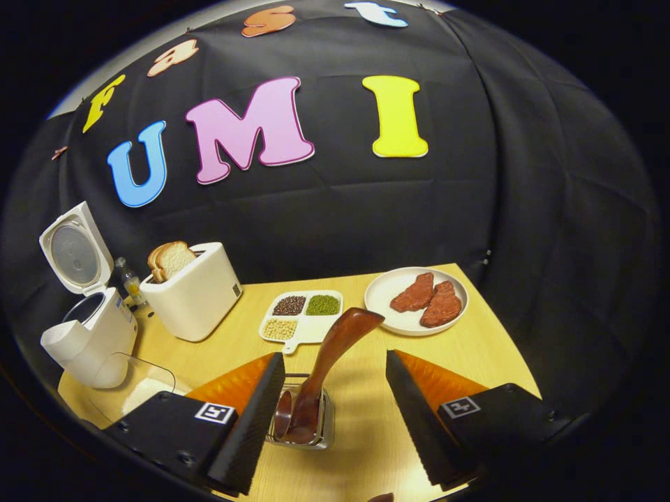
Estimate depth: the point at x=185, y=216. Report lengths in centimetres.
It's about 59.1 centimetres away.

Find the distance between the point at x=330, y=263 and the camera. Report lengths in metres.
About 0.666 metres from the camera.

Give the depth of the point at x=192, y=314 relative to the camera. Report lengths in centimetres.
It's 35.7 centimetres away.

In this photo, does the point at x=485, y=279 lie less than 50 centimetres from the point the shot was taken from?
Nope

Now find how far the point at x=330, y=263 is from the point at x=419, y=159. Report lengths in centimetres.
I'd say 42.8 centimetres.

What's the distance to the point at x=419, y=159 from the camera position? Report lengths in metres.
The camera is 0.539 metres from the point at x=419, y=159.

